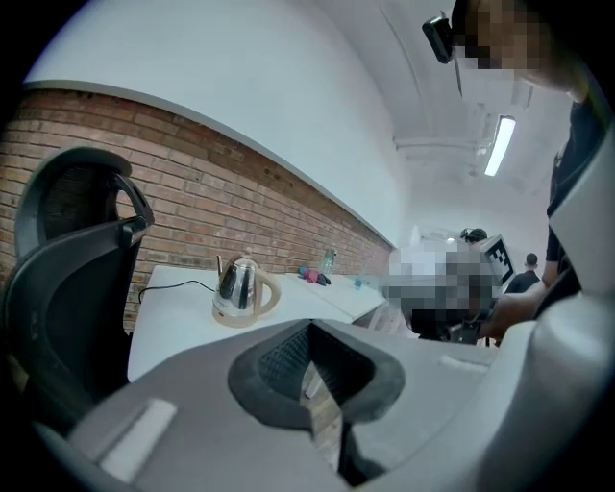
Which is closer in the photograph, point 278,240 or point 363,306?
point 363,306

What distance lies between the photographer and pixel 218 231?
693 millimetres

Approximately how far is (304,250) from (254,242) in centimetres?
44.0

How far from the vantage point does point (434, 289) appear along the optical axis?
0.143m

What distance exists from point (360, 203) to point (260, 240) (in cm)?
104.7

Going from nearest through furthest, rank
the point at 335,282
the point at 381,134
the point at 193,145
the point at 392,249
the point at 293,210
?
the point at 193,145
the point at 293,210
the point at 335,282
the point at 381,134
the point at 392,249

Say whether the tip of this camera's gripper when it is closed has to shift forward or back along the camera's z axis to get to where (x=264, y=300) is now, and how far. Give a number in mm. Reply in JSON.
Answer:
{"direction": "forward", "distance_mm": 502}

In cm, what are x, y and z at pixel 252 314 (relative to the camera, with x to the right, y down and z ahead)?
(-19.0, 21.6, 42.0)

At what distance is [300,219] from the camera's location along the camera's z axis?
1.081m

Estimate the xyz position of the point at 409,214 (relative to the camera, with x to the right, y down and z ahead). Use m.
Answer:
(2.495, -0.832, 3.234)

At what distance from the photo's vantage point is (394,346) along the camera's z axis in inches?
2.45

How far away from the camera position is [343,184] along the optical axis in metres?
1.130

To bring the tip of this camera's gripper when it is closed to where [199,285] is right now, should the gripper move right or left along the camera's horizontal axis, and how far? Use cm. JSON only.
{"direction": "left", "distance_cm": 48.5}

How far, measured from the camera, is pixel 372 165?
1.414m

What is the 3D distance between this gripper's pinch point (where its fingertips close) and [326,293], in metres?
0.853

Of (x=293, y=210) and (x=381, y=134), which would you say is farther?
(x=381, y=134)

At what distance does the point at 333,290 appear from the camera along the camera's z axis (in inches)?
40.28

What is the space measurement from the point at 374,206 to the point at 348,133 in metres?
0.902

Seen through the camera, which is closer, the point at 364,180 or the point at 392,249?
the point at 364,180

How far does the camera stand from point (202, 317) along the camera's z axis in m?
0.359

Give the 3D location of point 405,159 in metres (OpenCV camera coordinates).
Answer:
(1.889, -1.758, 2.346)

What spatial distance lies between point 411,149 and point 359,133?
1.413 meters

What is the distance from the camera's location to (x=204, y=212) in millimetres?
620

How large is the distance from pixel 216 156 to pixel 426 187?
4.312 m

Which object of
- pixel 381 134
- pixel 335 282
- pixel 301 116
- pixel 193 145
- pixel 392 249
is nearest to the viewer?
pixel 193 145

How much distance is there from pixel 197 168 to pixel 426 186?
4.424 meters

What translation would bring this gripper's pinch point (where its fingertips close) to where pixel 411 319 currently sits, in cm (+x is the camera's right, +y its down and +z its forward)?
(13.5, 5.0, 6.1)
